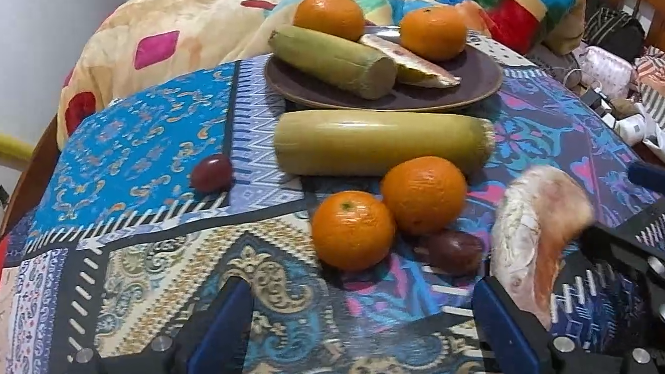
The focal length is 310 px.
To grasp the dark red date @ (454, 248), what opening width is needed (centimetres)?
1.9 centimetres.
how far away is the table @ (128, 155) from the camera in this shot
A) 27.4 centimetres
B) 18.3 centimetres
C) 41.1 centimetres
B
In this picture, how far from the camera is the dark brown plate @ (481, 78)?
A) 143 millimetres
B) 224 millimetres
B
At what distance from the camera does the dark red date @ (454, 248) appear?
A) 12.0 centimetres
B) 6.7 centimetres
A
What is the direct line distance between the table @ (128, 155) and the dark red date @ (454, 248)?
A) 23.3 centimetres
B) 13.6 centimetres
A
